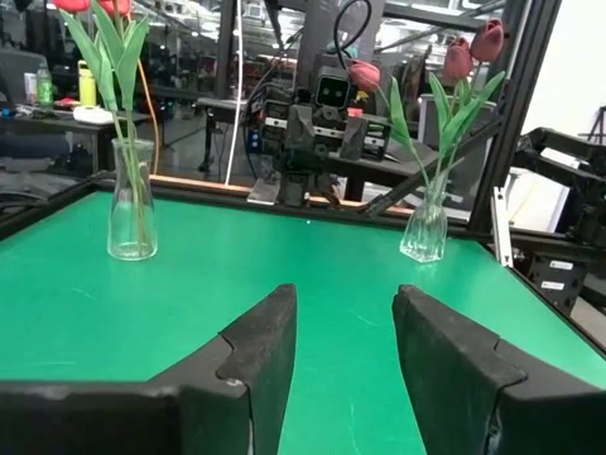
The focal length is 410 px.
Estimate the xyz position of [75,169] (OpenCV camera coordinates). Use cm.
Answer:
(-179.4, -45.2, 324.0)

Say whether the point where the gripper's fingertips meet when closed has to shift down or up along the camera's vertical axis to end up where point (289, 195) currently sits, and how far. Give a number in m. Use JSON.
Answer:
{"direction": "up", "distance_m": 0.082}

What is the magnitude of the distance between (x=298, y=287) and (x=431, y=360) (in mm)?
452

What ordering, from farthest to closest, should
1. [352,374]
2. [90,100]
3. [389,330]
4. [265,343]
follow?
[90,100]
[389,330]
[352,374]
[265,343]

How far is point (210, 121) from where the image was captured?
5.006 feet

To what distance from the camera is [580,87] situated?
120.46 inches

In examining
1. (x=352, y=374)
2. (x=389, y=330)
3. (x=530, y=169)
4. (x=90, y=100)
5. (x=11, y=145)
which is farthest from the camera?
(x=11, y=145)

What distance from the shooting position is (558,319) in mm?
550

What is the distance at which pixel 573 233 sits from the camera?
85.1 cm

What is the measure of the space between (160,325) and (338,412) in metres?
0.195

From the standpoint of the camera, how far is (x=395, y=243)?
0.736m

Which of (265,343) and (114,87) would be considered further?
(114,87)

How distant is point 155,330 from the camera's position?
402 mm

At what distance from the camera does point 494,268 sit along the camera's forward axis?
0.687 m

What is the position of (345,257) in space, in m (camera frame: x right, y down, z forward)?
(0.066, 0.047, 0.641)

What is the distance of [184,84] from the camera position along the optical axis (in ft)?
11.240

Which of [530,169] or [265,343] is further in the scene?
[530,169]

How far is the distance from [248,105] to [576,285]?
951 millimetres

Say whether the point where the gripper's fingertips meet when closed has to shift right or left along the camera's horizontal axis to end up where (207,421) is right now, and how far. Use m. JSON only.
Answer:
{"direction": "left", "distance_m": 0.021}

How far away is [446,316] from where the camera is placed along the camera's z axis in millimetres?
83

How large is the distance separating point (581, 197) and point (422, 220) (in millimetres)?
411

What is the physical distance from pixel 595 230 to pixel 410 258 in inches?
17.23

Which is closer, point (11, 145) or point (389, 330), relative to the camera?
point (389, 330)

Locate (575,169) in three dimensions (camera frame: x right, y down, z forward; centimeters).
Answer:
(53.3, -11.2, 78.6)

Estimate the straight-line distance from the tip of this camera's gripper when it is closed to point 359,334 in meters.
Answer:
0.357

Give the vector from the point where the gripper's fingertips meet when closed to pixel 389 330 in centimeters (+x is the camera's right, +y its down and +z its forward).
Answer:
(8.6, 9.7, 35.4)

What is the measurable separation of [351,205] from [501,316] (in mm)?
384
